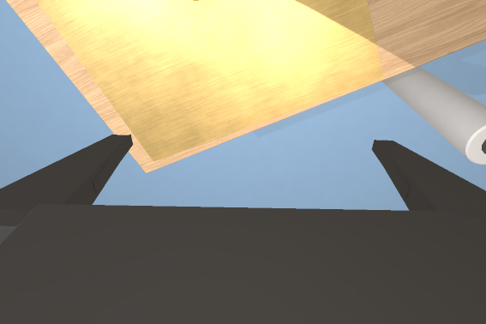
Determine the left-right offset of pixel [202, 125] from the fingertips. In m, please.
Something like 0.093 metres left.
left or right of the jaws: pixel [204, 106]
For pixel [204, 106], it's left.
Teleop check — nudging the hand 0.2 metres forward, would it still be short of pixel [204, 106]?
Yep
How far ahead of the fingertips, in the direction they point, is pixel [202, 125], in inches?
13.1 inches along the approach axis.
